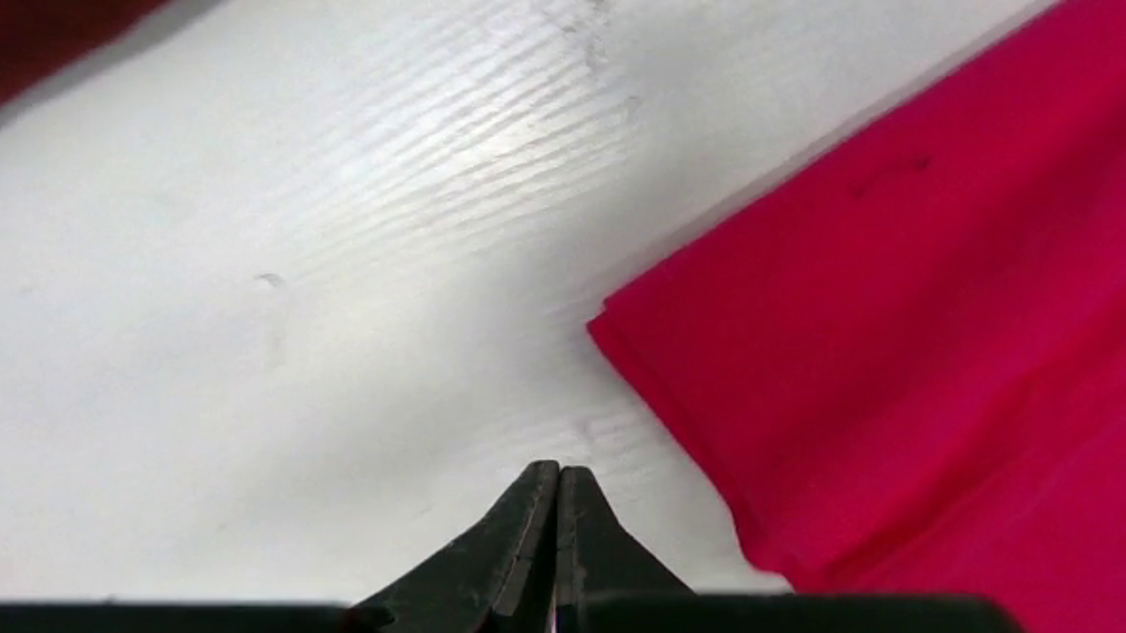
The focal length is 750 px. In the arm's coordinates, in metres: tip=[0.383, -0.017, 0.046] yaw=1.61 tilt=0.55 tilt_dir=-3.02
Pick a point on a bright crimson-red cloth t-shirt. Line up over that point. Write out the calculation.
Bright crimson-red cloth t-shirt: pixel (927, 365)
Spot straight below the gripper: (571, 418)
Gap right in the picture ≈ 0.079 m
Gap up in the picture ≈ 0.018 m
Picture right, in the arm's axes = (cos(yaw), sin(yaw)) = (cos(1.61), sin(1.61)) = (-0.039, 0.999)
Picture up, in the arm's axes = (-sin(yaw), cos(yaw)) = (-0.999, -0.039)
Move = gap right × picture right + gap up × picture up = 0.079 × (-0.039, 0.999) + 0.018 × (-0.999, -0.039) = (-0.021, 0.078) m
New position = tip + move = (0.383, -0.017) + (-0.021, 0.078) = (0.362, 0.061) m
Distance to move = √((-0.021)² + 0.078²) = 0.081 m
Lined up already (within 0.02 m)? 0.081 ≥ 0.02, so no
